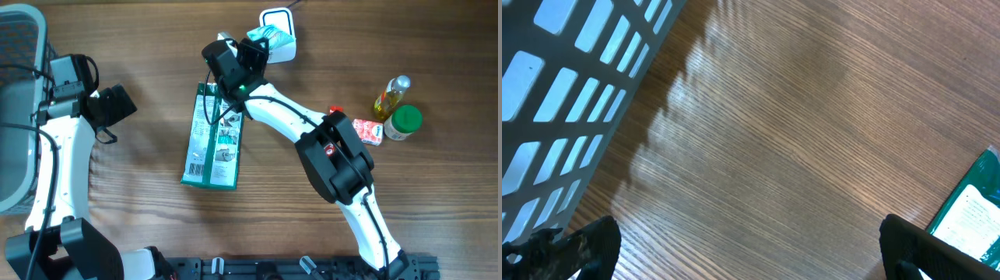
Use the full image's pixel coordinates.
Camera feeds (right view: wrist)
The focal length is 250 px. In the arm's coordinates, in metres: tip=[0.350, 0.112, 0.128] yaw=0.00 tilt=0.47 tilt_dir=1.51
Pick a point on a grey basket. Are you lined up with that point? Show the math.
Grey basket: pixel (572, 70)
Spot straight below the gripper: (745, 179)
Error right in the picture ≈ -0.095 m
Error up in the picture ≈ 0.071 m
Picture right, in the arm's axes = (cos(yaw), sin(yaw)) = (cos(0.00), sin(0.00)) = (1.000, 0.000)
Picture up, in the arm's axes = (-sin(yaw), cos(yaw)) = (0.000, 1.000)
Move = error right × picture right + error up × picture up = -0.095 × (1.000, 0.000) + 0.071 × (0.000, 1.000) = (-0.095, 0.071) m
Target = tip + move = (0.350, 0.112) + (-0.095, 0.071) = (0.255, 0.183) m
Length of the move = √((-0.095)² + 0.071²) = 0.119 m
Lined up (within 0.02 m)? 0.119 ≥ 0.02, so no
